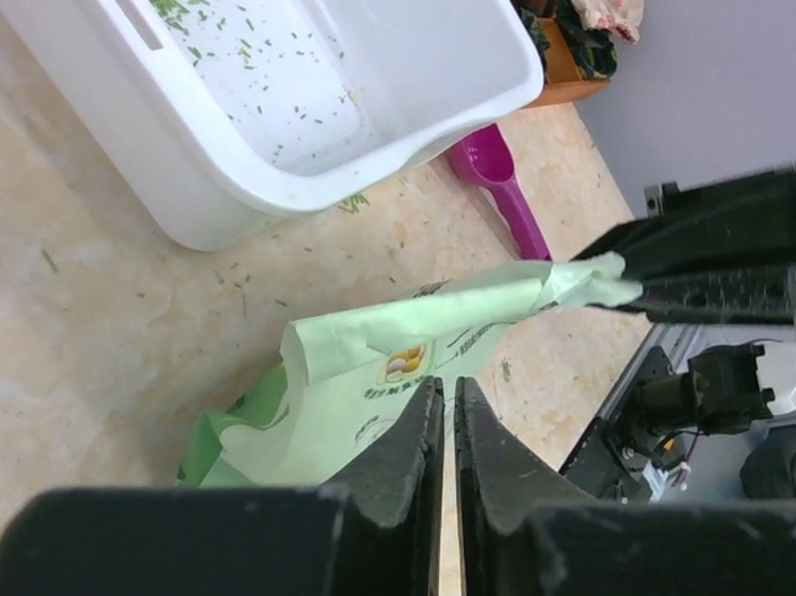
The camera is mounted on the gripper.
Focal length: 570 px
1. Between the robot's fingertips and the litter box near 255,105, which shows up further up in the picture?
the litter box near 255,105
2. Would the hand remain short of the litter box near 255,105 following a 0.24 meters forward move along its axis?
yes
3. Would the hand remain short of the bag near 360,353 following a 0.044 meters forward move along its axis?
no
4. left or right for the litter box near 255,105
left
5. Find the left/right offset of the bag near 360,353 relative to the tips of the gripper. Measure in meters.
0.028 meters left
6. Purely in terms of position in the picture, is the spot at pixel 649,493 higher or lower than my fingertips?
lower
